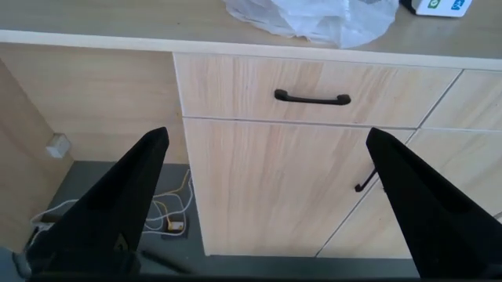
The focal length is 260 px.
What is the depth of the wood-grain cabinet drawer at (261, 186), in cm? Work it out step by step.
True size: about 40.3 cm
Edge pixels: (194, 186), (353, 188)
Apparent size = sqrt((353 - 194)^2 + (188 - 186)^2) = 159 px
Distance = focal length * true size / apparent size = 260 * 40.3 / 159 = 65.9 cm
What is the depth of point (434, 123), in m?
0.500
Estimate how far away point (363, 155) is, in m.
0.568
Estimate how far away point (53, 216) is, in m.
1.141
